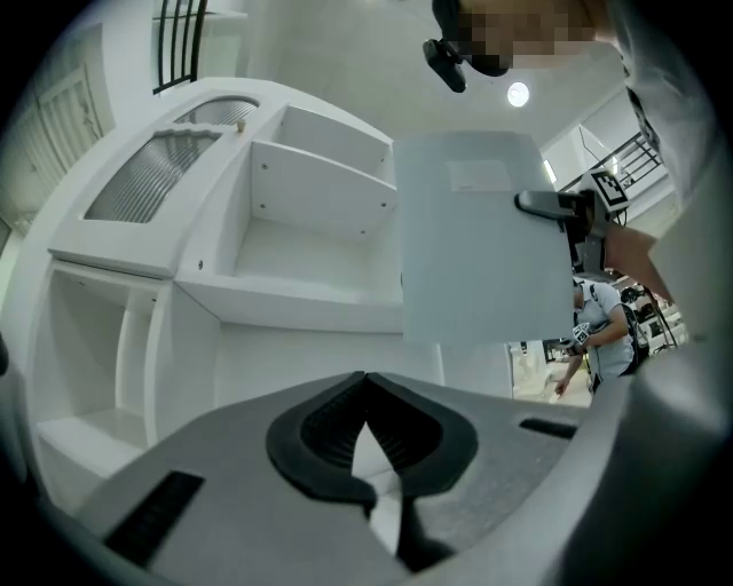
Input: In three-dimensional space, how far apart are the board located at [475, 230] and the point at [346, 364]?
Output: Around 0.414m.
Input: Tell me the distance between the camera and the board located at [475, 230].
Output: Around 0.190m.
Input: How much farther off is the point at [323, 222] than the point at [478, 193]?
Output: Around 0.317m.
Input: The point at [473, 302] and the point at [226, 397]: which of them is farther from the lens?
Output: The point at [226, 397].
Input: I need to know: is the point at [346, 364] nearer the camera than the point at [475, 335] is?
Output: No.
